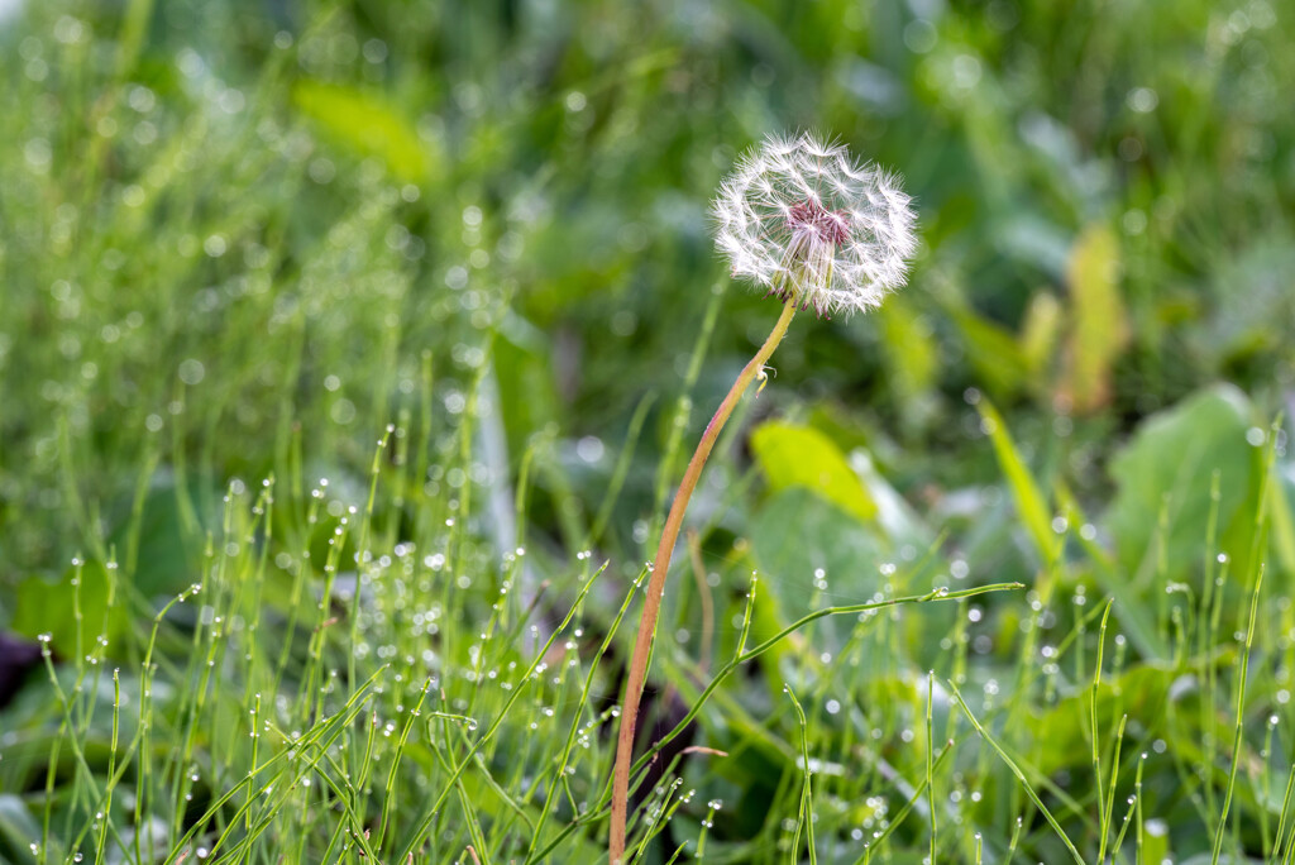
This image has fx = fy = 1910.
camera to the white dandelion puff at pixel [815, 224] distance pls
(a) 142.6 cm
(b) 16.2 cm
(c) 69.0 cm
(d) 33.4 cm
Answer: d
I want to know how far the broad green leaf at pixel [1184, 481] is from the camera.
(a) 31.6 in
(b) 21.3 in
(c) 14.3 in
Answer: b
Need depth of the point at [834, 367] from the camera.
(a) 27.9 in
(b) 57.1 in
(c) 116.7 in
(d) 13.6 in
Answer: a
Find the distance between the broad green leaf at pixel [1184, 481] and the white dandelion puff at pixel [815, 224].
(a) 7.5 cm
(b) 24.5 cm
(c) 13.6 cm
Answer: b
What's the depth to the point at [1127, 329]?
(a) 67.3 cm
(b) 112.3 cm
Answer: a
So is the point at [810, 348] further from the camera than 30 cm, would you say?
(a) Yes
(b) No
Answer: a
